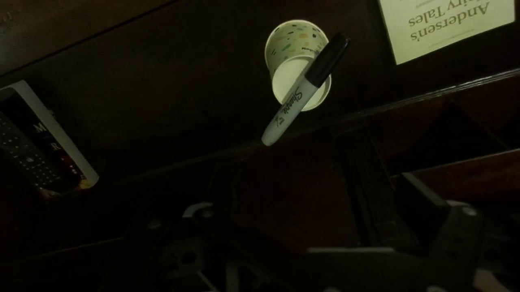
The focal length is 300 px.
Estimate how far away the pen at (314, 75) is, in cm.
30.0
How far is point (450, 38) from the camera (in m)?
0.352
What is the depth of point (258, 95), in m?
0.435
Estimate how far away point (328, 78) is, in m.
0.307
